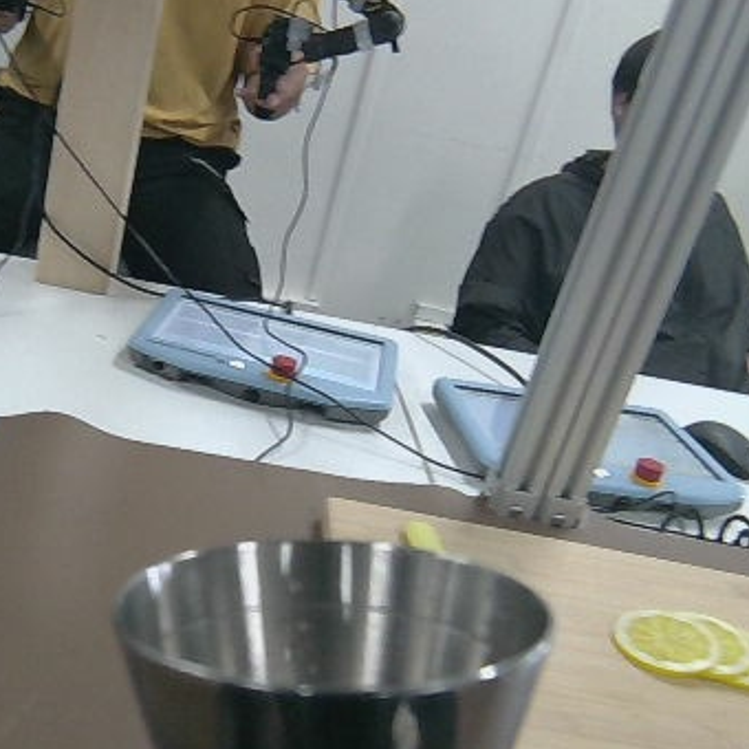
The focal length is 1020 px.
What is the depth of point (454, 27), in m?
2.43
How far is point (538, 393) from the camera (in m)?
0.70
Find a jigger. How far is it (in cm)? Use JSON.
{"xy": [289, 734], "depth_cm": 19.6}
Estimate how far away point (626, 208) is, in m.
0.64
